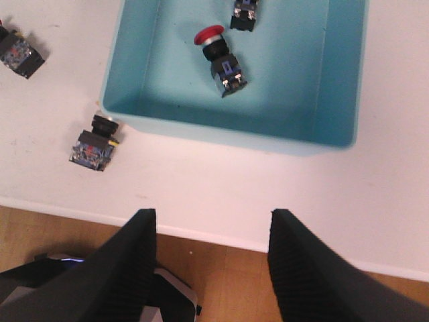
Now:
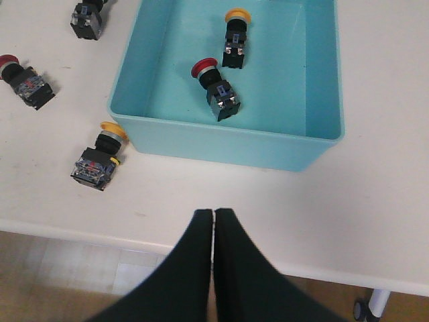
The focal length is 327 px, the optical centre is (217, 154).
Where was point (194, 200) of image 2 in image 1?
[194, 183]
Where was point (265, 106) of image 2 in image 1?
[274, 81]
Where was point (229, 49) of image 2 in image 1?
[239, 11]
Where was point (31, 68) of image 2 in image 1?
[15, 31]
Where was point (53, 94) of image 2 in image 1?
[43, 60]
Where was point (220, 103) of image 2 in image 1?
[225, 82]
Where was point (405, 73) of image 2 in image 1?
out of view
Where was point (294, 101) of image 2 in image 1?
[307, 75]
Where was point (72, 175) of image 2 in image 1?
[70, 160]
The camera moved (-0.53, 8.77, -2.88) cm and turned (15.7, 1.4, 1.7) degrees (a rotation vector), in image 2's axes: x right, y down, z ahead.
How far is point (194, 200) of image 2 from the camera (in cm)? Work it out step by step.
Same point in image 1: (194, 183)
Lens distortion: small
Corrected for the turn = (194, 183) rotated by (-15.7, -1.4, -1.7) degrees = (186, 279)
Disparity in y = 279 - 200 = 79 px
Pixels from centre = 279 - 154 = 125 px
Depth = (focal length * move down - pixels from centre * move ahead) / disparity = (327 * 8.77 - 125 * (-2.88)) / 79 = (2867.79 - (-360)) / 79 = 3227.79 / 79 = 40.9 cm
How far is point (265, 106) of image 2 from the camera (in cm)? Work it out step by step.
Same point in image 1: (274, 81)
Lens distortion: small
Corrected for the turn = (274, 81) rotated by (-15.7, -1.4, -1.7) degrees = (264, 170)
Disparity in y = 170 - 106 = 64 px
Pixels from centre = 170 - 154 = 16 px
Depth = (focal length * move down - pixels from centre * move ahead) / disparity = (327 * 8.77 - 16 * (-2.88)) / 64 = (2867.79 - (-46.08)) / 64 = 2913.87 / 64 = 45.5 cm
